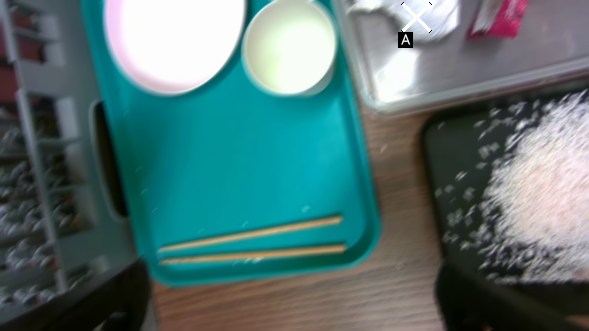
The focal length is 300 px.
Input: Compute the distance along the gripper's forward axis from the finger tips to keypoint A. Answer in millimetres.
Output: Keypoint A is 208 mm ahead.
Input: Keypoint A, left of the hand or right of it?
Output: Hmm, right.
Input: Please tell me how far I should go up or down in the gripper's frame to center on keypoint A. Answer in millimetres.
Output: 80 mm up relative to the gripper axis.
